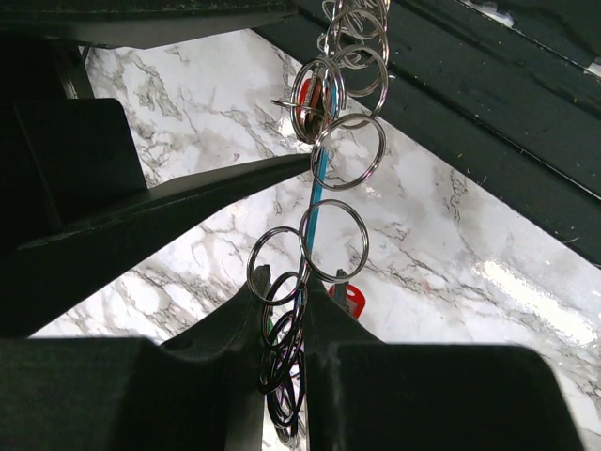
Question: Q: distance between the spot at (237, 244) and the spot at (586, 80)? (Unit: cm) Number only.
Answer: 32.3

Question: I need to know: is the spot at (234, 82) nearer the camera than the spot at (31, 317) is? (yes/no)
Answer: No.

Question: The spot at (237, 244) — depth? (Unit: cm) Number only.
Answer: 39.2

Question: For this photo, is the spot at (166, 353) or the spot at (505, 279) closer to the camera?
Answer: spot at (166, 353)

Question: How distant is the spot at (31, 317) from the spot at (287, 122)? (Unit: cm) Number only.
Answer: 28.6

